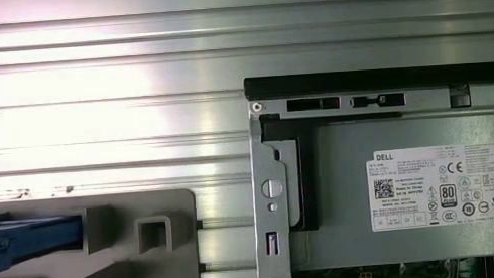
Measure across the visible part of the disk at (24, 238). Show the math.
Actual size ≈ 2.7 cm
Opposite edges: (21, 220), (28, 259)
Apparent size = √((28 - 21)² + (259 - 220)²) = 40 px
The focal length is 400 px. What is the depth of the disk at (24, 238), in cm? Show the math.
Distance from the camera = focal length × actual size / apparent size = 400 × 2.7 / 40 = 27.0 cm
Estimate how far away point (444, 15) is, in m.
0.379
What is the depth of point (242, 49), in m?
0.377
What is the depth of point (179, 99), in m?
0.375
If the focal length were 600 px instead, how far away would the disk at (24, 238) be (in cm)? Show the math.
Distance from the camera = focal length × actual size / apparent size = 600 × 2.7 / 40 = 40.5 cm
